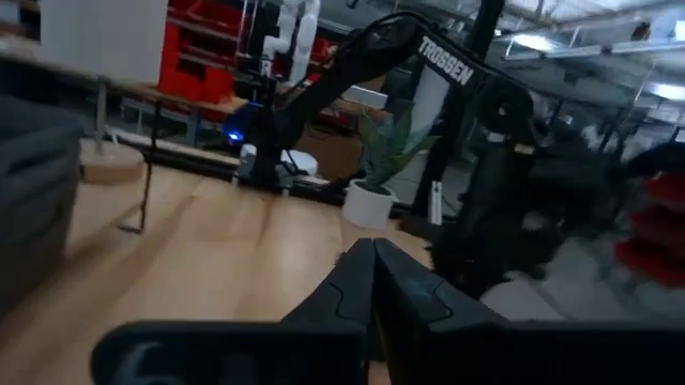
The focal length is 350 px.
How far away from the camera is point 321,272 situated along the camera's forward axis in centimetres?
50.9

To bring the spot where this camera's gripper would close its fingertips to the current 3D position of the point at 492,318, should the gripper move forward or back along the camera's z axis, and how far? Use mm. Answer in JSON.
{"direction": "back", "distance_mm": 52}

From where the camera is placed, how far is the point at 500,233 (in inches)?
14.64

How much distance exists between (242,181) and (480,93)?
519 millimetres

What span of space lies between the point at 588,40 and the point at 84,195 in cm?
569.9

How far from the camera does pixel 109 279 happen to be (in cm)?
36.4

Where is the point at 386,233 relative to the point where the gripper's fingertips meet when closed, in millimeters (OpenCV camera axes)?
(76, 59, 606)

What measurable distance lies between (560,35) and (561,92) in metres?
0.741

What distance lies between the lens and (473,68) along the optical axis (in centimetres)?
41.6

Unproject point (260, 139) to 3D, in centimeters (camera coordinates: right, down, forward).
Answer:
(-17.4, -11.6, 71.5)

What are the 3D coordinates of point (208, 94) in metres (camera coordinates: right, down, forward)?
(-0.934, -0.692, 2.357)

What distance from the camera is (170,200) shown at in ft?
1.900

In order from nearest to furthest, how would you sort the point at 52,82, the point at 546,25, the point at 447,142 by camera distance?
the point at 447,142 < the point at 52,82 < the point at 546,25

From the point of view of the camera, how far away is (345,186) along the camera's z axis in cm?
80.5

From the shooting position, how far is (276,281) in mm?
453

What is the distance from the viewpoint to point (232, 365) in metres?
0.034

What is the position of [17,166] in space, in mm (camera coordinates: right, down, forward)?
(-197, -18, 207)

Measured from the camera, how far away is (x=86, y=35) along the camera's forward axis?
1.636ft

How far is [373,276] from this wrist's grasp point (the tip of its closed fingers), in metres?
0.028

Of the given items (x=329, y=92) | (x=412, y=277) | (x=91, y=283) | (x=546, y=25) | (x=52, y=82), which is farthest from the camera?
(x=546, y=25)

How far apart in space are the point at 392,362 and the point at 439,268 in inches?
13.18

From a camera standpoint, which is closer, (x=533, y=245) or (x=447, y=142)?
(x=533, y=245)

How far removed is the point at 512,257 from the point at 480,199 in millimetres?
70

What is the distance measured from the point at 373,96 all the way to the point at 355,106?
0.139 metres

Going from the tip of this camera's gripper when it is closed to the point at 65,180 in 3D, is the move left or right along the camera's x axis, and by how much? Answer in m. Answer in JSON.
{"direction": "left", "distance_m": 0.230}

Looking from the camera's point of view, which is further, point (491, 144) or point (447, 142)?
point (447, 142)
